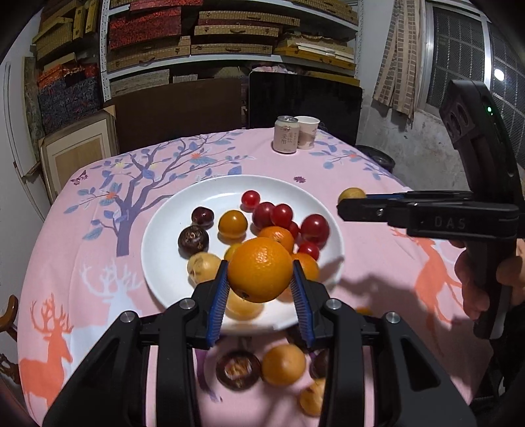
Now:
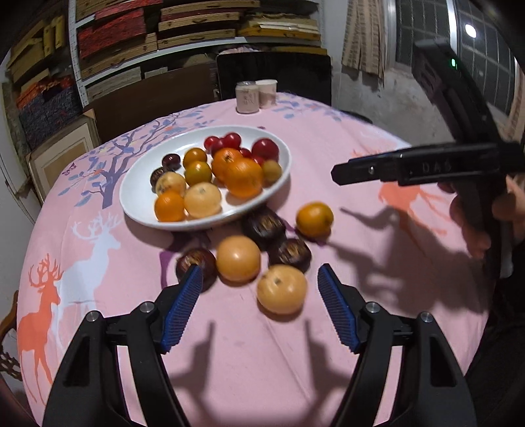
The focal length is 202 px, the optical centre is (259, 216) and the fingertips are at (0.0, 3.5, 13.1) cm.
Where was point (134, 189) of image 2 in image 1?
[158, 248]
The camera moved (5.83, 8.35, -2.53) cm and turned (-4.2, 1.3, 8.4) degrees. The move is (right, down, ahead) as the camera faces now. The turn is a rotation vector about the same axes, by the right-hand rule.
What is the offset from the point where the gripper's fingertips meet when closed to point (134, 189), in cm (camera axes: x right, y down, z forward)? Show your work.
Same point in image 1: (158, 248)
Lens distortion: too large to triangulate
Depth by eye ≈ 26.1 cm
Right of the camera ≈ -18.8 cm
Down from the camera ≈ -4.1 cm
From the fingertips = (right, down, depth) − fingertips = (-18.8, -4.1, 26.1) − (0.0, 3.5, 13.1) = (-18.8, -7.6, 13.0) cm
Between the fingers? no
